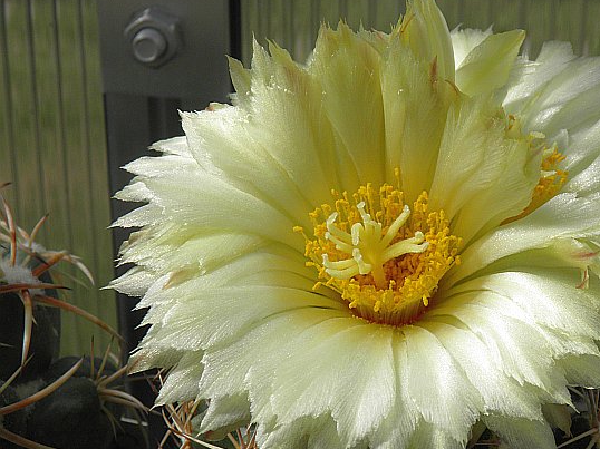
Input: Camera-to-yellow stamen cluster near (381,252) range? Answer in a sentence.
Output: From the look of it, the yellow stamen cluster near (381,252) is 23 cm from the camera.
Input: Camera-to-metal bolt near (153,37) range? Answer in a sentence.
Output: From the look of it, the metal bolt near (153,37) is 31 cm from the camera.
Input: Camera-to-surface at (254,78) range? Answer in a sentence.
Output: From the look of it, the surface at (254,78) is 23 cm from the camera.
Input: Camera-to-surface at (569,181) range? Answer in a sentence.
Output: From the look of it, the surface at (569,181) is 24 cm from the camera.
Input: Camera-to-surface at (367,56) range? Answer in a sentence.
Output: From the look of it, the surface at (367,56) is 23 cm from the camera.
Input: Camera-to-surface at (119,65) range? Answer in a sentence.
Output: From the look of it, the surface at (119,65) is 32 cm from the camera.
